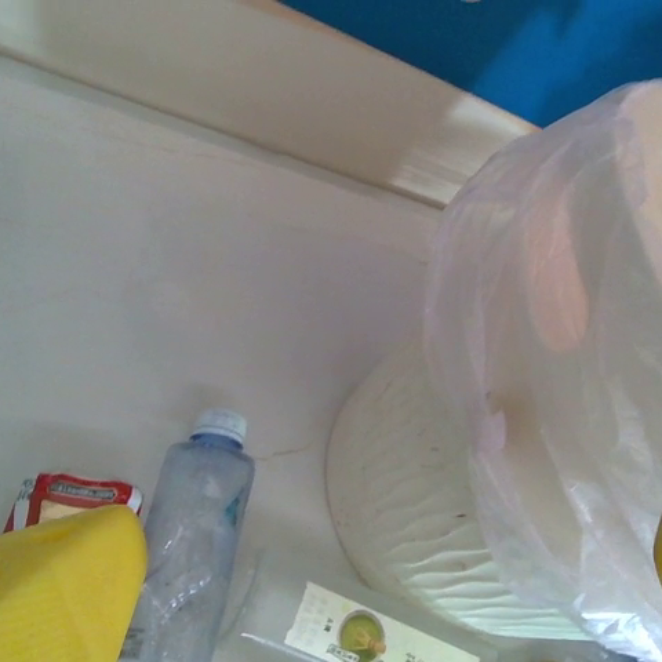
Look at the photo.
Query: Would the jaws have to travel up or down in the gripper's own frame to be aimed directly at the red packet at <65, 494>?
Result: Down.
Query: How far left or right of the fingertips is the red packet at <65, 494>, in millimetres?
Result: Left 163 millimetres.
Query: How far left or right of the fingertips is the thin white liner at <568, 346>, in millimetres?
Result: Right 59 millimetres.
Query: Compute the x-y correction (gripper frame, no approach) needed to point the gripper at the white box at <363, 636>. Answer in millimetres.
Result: Left 17 millimetres; down 216 millimetres.
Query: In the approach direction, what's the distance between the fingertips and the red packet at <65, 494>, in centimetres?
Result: About 13.4 centimetres.
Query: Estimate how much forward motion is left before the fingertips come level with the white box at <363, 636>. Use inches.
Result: About 5.1 inches.
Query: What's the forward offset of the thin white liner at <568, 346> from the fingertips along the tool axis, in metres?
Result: About 0.097 metres.
